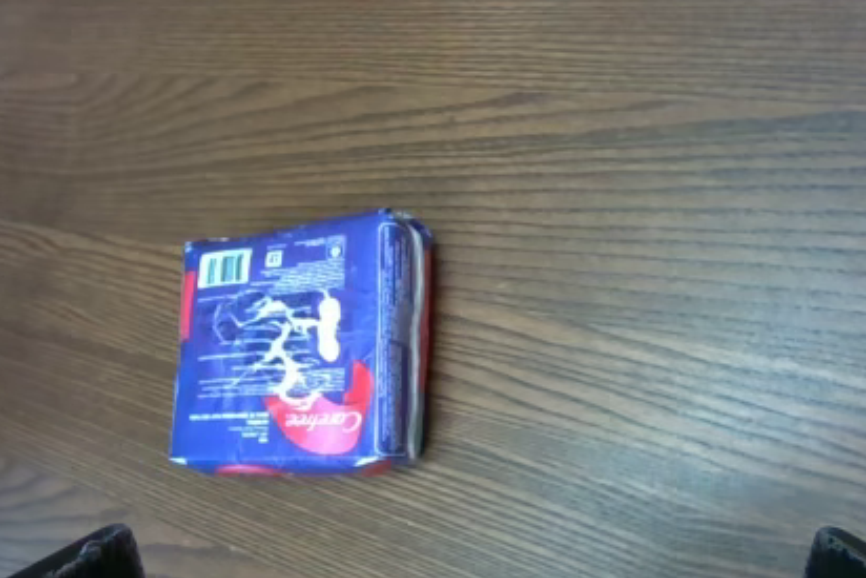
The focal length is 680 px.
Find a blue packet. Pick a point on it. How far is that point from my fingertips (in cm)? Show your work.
Where the fingertips would meet: at (467, 564), depth: about 9.5 cm
Blue packet: at (303, 297), depth: about 32.5 cm
Forward = object depth - fingertip depth = 32.5 - 9.5 = 23.0 cm
Right of the fingertips: about -7.8 cm
Down from the fingertips: about -4.3 cm
Straight-line distance = sqrt(forward^2 + right^2 + down^2) = sqrt(23.0^2 + (-7.8)^2 + (-4.3)^2) = 24.7 cm
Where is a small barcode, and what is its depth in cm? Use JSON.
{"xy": [225, 265], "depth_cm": 34.8}
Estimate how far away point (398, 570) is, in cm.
34.3
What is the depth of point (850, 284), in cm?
29.7
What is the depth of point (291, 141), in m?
0.428
